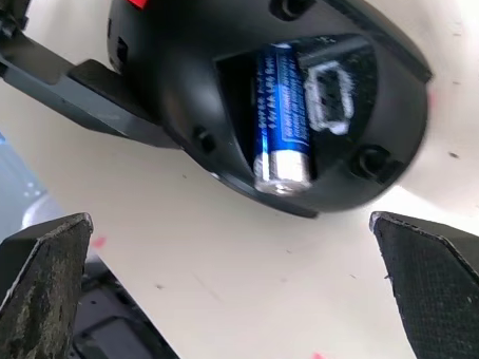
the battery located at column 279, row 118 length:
4 cm
